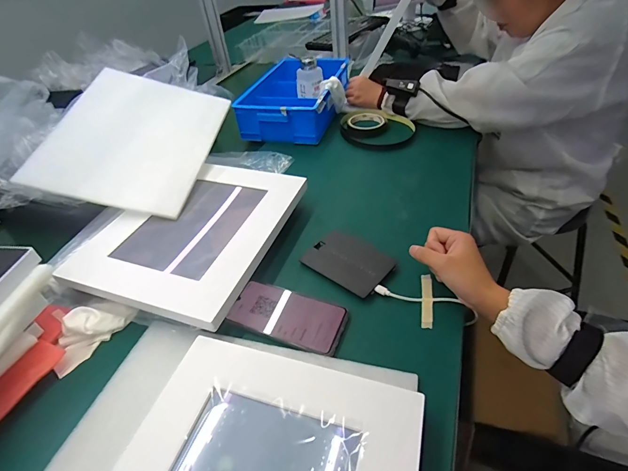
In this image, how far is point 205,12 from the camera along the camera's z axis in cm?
108.9

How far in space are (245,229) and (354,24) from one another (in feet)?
3.570

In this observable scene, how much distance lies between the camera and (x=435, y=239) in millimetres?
447

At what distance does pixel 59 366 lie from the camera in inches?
16.24

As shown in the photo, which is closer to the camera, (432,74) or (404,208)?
(404,208)

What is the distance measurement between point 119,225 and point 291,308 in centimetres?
29.7

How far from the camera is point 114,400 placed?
1.192 ft

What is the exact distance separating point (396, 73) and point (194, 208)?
778 mm

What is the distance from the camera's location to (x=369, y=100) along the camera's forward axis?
84.0cm

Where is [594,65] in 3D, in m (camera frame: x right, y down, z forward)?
(0.519, -0.315, 0.646)

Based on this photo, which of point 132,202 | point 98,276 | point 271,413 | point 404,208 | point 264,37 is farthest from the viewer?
point 264,37

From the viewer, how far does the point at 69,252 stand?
51.3 centimetres

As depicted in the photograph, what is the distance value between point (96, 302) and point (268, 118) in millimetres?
484

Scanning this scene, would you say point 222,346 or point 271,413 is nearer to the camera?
point 271,413

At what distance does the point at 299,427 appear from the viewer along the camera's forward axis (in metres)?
0.323

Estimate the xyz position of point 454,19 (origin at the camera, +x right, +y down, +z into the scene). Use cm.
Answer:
(37.5, -57.5, 92.9)

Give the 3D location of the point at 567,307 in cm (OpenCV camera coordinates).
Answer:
(26.4, 7.5, 36.4)

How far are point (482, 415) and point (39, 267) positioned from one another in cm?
80.4

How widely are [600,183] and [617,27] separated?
32.0 centimetres

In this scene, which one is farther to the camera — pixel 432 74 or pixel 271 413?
pixel 432 74

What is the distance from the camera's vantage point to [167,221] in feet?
1.745

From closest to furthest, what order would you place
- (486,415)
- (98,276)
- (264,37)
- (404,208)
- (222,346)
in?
(222,346), (98,276), (404,208), (486,415), (264,37)

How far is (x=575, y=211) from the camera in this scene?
0.845 m
